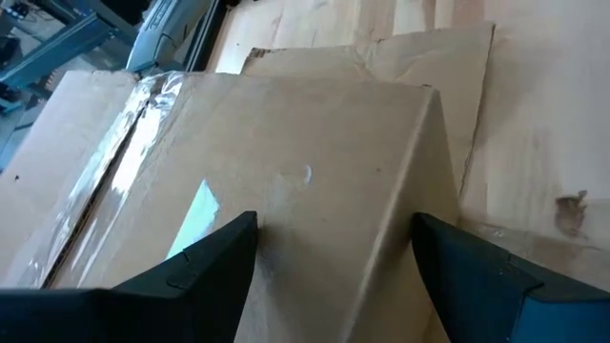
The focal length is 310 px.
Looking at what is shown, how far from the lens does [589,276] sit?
0.180 metres

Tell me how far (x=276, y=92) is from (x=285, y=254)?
7.1 cm

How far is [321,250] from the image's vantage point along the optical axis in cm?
9.9

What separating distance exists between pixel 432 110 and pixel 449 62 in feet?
0.690

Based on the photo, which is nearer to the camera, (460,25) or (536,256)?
(536,256)

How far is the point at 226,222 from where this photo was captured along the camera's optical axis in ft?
0.392

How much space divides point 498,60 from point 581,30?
58mm

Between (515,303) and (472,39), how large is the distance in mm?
290

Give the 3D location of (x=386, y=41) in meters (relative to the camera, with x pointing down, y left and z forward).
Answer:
(-0.144, -0.086, 0.333)

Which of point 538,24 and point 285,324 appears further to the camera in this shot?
point 538,24

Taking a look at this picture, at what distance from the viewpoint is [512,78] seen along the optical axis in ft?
0.819

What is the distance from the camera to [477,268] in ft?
0.235

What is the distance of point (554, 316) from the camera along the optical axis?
53 mm

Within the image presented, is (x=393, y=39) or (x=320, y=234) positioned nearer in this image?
(x=320, y=234)

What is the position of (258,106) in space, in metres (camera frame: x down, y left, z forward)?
(-0.030, 0.022, 0.138)

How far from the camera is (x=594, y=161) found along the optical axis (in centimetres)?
20.0

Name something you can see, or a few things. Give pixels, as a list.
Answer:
- clear tape strip [113, 143]

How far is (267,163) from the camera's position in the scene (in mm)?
123
